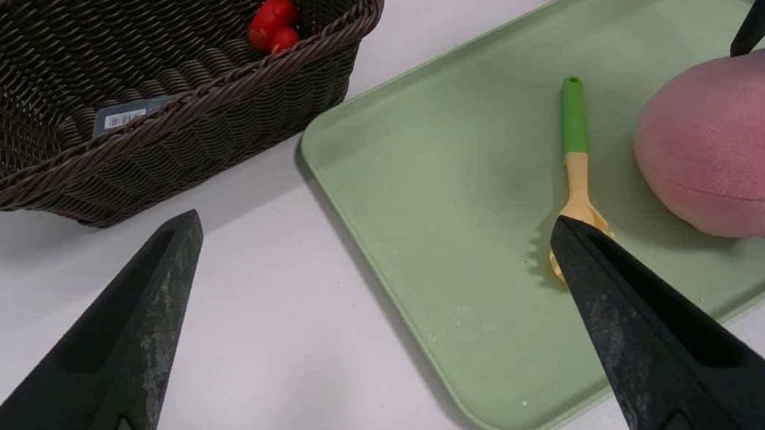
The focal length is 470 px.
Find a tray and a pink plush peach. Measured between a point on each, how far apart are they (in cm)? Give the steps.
Tray: pixel (432, 156), depth ≈ 34.9 cm
Pink plush peach: pixel (722, 132), depth ≈ 23.8 cm
Offset across the image ≈ 12.7 cm
Depth offset = 34.9 − 23.8 = 11.1 cm
Total distance = √(offset across the image² + depth offset²) = √(12.7² + 11.1²) = 16.9 cm
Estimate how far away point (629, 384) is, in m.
0.089
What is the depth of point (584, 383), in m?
0.259
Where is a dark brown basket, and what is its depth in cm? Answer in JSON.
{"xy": [80, 44], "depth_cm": 39.0}
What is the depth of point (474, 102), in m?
0.368
